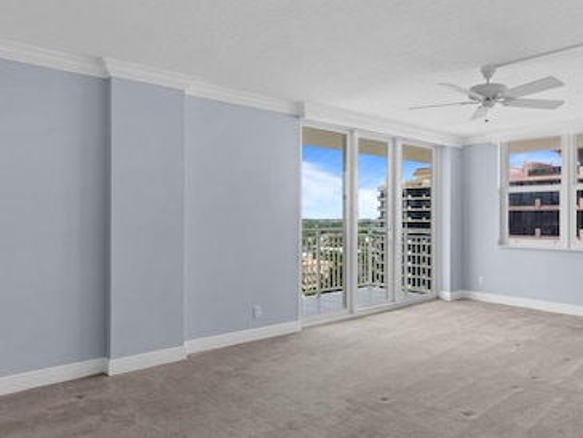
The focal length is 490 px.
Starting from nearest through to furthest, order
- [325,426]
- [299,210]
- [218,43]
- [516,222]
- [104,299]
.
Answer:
[325,426] < [218,43] < [104,299] < [299,210] < [516,222]

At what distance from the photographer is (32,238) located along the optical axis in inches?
154

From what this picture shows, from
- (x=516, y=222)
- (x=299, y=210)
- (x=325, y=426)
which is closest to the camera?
(x=325, y=426)

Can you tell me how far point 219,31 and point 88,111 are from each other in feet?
4.87

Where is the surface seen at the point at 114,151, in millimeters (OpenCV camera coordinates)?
(-1425, -558, 4163)

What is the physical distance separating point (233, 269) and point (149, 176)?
123 cm

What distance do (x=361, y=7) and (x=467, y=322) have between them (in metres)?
4.08

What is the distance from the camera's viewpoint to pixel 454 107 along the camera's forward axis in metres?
5.21

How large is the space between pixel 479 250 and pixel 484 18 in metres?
4.72

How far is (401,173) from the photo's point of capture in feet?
21.6

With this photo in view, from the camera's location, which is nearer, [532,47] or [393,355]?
[532,47]

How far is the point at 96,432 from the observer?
3068mm

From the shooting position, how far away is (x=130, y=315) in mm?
4237

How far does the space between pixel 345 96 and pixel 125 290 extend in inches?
109

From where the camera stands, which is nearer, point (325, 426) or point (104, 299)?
point (325, 426)

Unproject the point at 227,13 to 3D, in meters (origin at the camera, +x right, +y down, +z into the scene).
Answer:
(-0.38, -1.25, 3.01)

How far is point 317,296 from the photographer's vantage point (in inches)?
251

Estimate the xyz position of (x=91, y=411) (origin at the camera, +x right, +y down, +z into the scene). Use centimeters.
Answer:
(-128, 125, 339)

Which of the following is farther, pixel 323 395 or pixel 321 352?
pixel 321 352

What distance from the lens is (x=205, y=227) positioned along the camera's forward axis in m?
4.75

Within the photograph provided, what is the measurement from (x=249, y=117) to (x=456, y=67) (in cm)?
214

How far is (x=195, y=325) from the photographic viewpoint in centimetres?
469

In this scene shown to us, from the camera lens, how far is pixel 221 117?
191 inches
